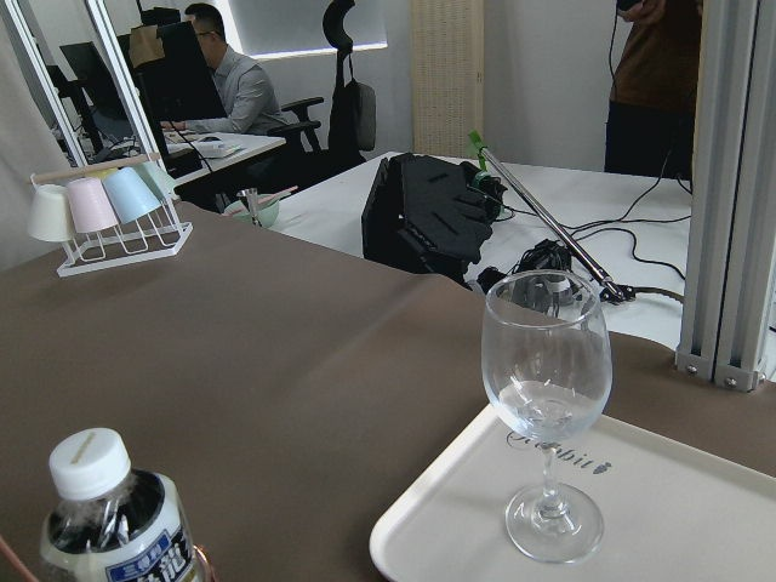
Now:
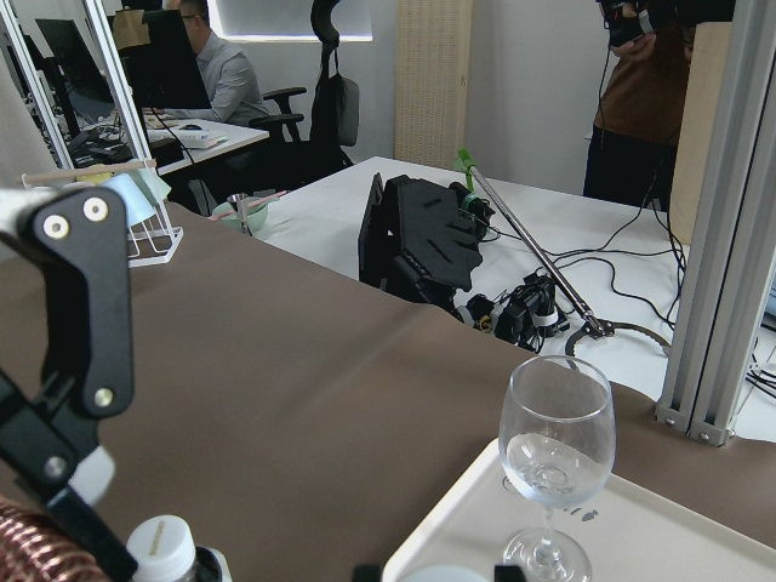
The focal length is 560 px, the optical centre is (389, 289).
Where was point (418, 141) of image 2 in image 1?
[437, 141]
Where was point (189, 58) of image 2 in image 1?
[202, 68]
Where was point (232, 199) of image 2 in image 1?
[241, 194]
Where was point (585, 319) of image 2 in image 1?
[603, 286]
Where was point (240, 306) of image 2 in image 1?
[243, 288]
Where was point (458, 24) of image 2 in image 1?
[471, 21]
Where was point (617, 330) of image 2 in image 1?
[639, 294]
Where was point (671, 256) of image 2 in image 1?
hidden
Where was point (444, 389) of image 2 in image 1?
[447, 353]
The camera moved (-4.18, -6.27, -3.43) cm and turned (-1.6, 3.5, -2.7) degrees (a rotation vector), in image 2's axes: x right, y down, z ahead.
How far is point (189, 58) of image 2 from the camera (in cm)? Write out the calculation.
In image 1: (202, 68)
Lens distortion: small
With the camera's turn undone = (202, 68) rotated by (1.6, -3.5, 2.7) degrees = (172, 35)
Disparity in y = 35 − 58 = -23 px
Pixels from centre = 35 − 289 = -254 px
Depth = (focal length × move down − pixels from centre × move ahead) ÷ disparity = (560 × (-6.27) − (-254) × (-3.43)) ÷ (-23) = (-3511.2 − 871.22) ÷ (-23) = -4382.42 ÷ (-23) = 190.5 cm
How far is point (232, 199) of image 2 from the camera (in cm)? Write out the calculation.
In image 1: (241, 194)
Lens distortion: small
With the camera's turn undone = (241, 194) rotated by (1.6, -3.5, 2.7) degrees = (208, 168)
Disparity in y = 168 − 199 = -31 px
Pixels from centre = 168 − 289 = -121 px
Depth = (focal length × move down − pixels from centre × move ahead) ÷ disparity = (560 × (-6.27) − (-121) × (-3.43)) ÷ (-31) = (-3511.2 − 415.03) ÷ (-31) = -3926.23 ÷ (-31) = 126.7 cm
